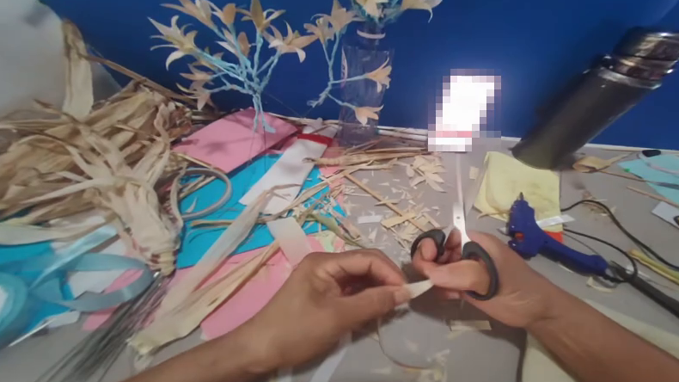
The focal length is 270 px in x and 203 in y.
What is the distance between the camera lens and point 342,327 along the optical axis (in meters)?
0.193

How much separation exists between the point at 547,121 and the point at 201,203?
500 mm

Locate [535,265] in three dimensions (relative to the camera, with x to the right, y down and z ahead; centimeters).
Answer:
(23.9, 12.1, 31.6)

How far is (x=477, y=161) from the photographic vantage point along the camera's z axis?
1.393 ft

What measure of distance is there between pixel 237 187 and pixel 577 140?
50.1cm

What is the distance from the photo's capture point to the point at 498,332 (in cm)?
26.8

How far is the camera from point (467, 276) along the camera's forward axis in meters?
0.195

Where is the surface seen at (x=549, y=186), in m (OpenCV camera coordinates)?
(0.334, -0.007, 0.391)

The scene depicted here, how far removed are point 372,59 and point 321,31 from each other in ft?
0.237

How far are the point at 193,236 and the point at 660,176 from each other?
74.9cm

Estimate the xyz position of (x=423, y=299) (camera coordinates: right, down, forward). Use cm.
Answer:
(8.9, 14.8, 29.1)

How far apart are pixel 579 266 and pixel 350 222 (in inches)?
11.10

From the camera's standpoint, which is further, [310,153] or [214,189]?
[310,153]

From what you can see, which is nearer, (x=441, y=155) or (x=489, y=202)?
(x=489, y=202)

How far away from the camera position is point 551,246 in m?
0.309

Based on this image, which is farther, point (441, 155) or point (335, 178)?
point (441, 155)

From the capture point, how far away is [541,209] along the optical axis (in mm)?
361

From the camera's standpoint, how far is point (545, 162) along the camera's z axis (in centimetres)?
41.4

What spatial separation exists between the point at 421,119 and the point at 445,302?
1.093 feet

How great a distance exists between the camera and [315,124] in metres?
0.457

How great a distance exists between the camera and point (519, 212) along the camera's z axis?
0.343 m
